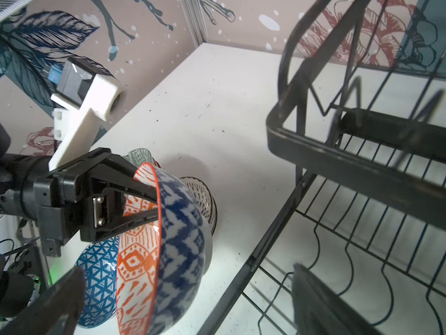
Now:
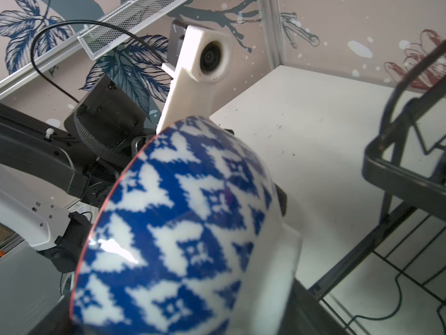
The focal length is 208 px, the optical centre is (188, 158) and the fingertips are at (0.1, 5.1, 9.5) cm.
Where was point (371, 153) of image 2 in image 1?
[272, 123]
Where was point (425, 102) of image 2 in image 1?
[317, 63]
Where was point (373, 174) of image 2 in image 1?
[278, 146]
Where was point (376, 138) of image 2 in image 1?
[275, 105]
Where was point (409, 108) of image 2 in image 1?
[304, 69]
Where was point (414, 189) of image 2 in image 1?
[314, 157]
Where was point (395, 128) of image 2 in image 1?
[292, 91]
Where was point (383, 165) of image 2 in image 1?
[283, 134]
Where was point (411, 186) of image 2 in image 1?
[311, 154]
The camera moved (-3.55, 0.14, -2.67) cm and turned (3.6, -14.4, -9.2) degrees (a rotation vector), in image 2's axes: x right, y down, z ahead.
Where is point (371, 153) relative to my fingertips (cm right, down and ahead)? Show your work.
Same point in image 1: (272, 123)
Lens distortion: small
Without the rotation = (272, 123) rotated by (-3.6, 14.4, 9.2) degrees = (345, 152)
Disparity in x = 345 − 371 = -26 px
Pixels from centre = 345 − 188 = 157 px
Depth = (focal length × move right − pixels from centre × move ahead) ÷ disparity = (208 × (-3.55) − 157 × (-2.67)) ÷ (-26) = (-738.4 − (-419.19)) ÷ (-26) = -319.21 ÷ (-26) = 12.3 cm
Right of the camera = (x − centre x) × depth ÷ focal length = (371 − 188) × 12.3 ÷ 208 = 10.8 cm
Down from the camera = (y − centre y) × depth ÷ focal length = (153 − 158) × 12.3 ÷ 208 = -0.3 cm
Offset = (right, down, depth) − fingertips = (10.8, -0.3, 12.3) − (0.1, 5.1, 9.5) = (10.7, -5.4, 2.8) cm
Between the fingers? no
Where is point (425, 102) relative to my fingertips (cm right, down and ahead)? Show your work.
Same point in image 1: (317, 63)
Lens distortion: small, but non-square pixels can throw off triangulation
Depth by eye ≈ 13.1 cm
Right of the camera ≈ 15.0 cm
Down from the camera ≈ -3.2 cm
Offset = (right, down, depth) − fingertips = (15.0, -3.2, 13.1) − (0.1, 5.1, 9.5) = (14.9, -8.3, 3.6) cm
Between the fingers? no
